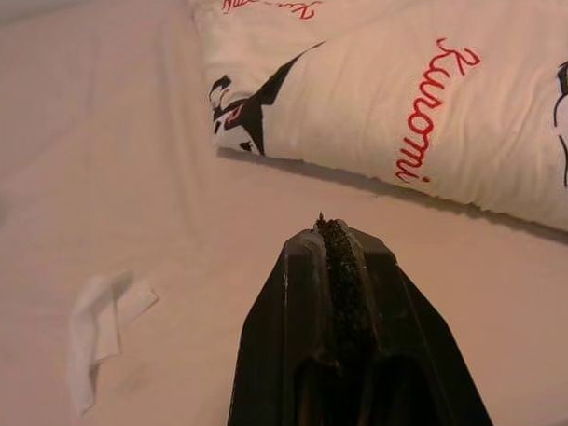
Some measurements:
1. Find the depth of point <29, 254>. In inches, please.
Maybe 16.0 inches.
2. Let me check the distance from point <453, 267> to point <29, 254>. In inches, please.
~16.9 inches
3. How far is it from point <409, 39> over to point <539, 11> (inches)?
Close to 4.5 inches.
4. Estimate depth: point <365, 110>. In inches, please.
Looks like 12.5 inches.
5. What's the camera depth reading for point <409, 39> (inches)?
13.1 inches.
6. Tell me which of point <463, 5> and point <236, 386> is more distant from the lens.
Looks like point <463, 5>.
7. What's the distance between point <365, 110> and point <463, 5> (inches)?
About 6.0 inches.
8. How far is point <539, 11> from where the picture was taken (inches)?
Estimated at 12.8 inches.
